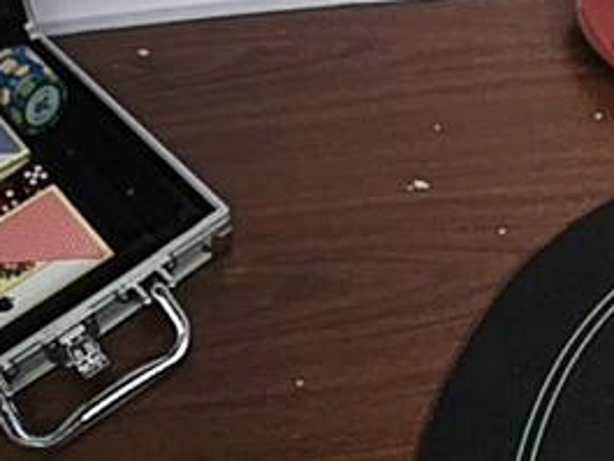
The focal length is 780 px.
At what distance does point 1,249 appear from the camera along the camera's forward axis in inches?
15.24

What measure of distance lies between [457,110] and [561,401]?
0.668 ft

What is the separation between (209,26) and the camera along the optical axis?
538 millimetres

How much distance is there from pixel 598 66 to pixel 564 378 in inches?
9.73

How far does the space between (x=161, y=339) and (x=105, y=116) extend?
0.141m

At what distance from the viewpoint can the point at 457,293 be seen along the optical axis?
40.4 centimetres

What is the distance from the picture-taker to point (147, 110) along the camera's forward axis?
0.487 meters

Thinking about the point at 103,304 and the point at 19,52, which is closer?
the point at 103,304

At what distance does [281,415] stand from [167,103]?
226 mm

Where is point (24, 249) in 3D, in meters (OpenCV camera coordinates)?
(-0.147, 0.011, 0.387)

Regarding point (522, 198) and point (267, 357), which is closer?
point (267, 357)

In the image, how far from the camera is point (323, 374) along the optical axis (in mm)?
375

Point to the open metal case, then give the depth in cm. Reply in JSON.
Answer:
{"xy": [107, 381], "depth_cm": 36.9}

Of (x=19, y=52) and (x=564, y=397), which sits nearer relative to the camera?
(x=564, y=397)

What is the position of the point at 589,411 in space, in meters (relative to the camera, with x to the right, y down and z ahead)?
(0.139, 0.088, 0.360)

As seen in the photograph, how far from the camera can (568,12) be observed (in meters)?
0.550

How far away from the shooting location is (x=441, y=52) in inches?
20.52

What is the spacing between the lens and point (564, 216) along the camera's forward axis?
0.435 metres
